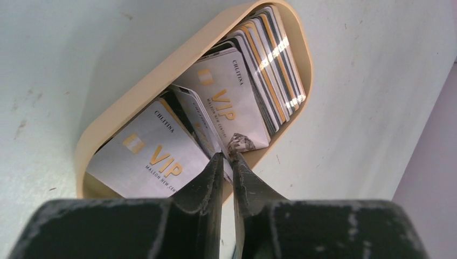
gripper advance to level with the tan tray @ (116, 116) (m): 0.006
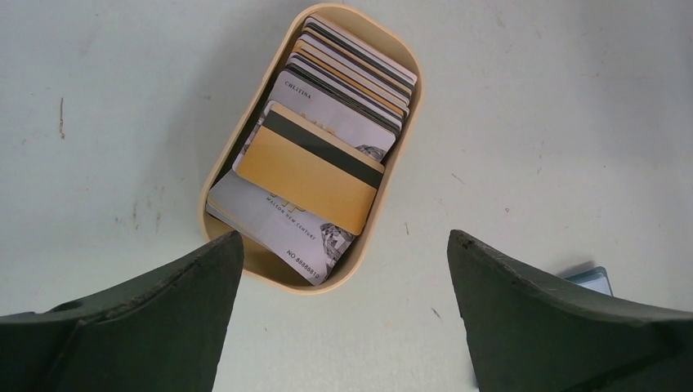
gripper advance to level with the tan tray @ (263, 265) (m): 0.021
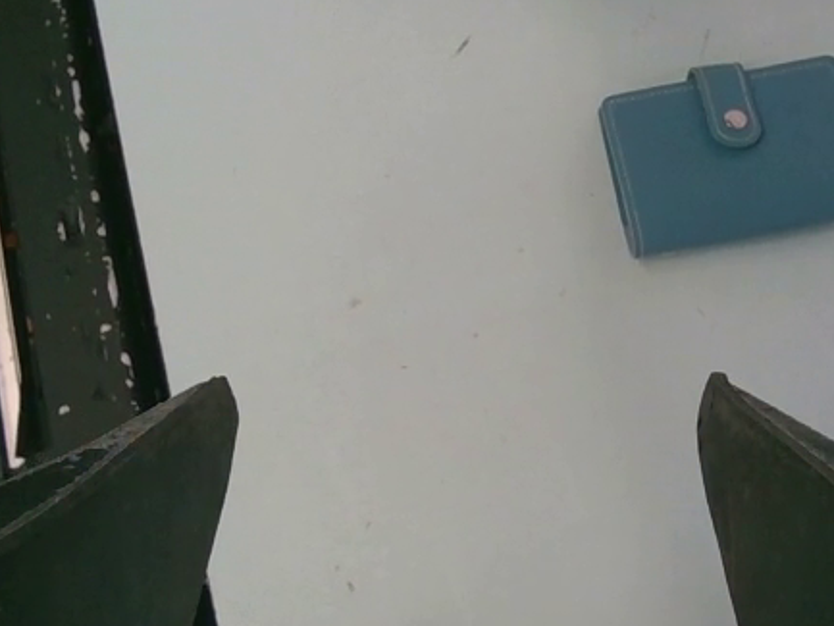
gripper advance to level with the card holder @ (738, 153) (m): 0.190
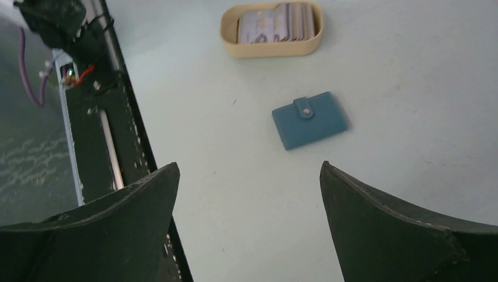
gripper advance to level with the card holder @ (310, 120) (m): 0.203
